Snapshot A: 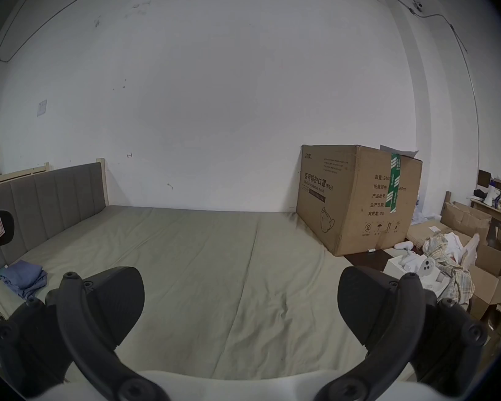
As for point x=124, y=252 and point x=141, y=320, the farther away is point x=124, y=252.
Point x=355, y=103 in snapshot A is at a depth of 42.3 in.
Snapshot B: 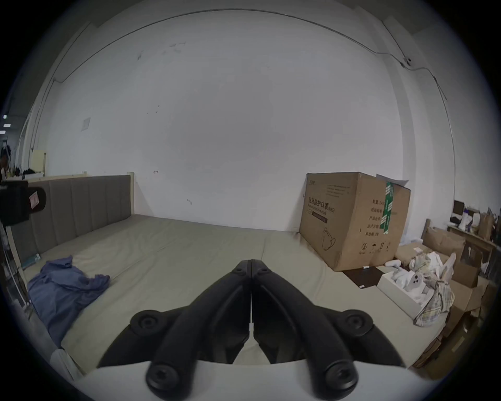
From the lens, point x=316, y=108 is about 41.0 in away.
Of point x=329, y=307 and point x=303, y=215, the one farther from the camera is point x=303, y=215.
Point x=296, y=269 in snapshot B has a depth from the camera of 24.9 in.
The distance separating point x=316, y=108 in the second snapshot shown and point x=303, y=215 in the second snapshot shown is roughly 37.1 in.
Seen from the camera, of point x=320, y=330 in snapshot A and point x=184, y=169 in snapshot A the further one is point x=184, y=169 in snapshot A.
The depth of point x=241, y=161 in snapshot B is 43.8 in.
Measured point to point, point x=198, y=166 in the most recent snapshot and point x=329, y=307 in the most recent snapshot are 46.4 in apart.
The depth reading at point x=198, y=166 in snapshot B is 43.3 in.
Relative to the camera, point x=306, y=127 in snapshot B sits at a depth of 42.3 in.
